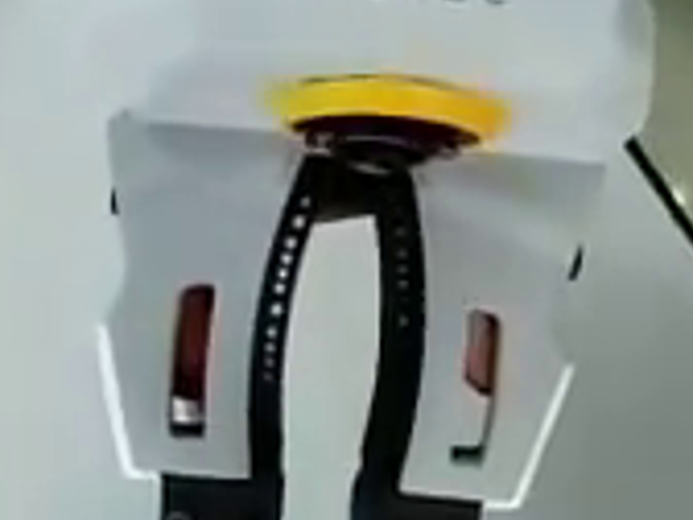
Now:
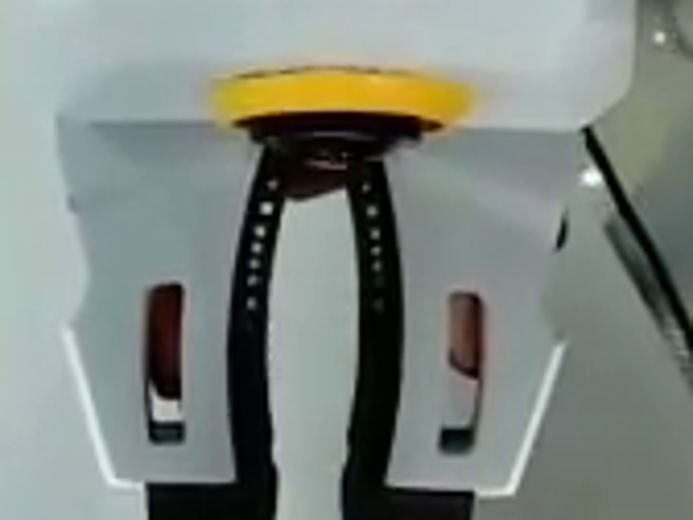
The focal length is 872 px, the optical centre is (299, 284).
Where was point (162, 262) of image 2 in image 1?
moved
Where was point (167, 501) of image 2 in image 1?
moved
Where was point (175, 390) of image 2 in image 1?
moved
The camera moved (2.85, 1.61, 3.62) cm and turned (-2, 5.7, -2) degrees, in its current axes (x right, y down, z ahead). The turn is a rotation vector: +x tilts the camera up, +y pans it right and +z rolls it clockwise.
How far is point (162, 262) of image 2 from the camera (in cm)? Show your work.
In image 1: it moved, so can't triangulate
Estimated depth ≈ 14.2 cm
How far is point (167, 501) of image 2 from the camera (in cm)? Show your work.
In image 1: it moved, so can't triangulate
Estimated depth ≈ 14.5 cm
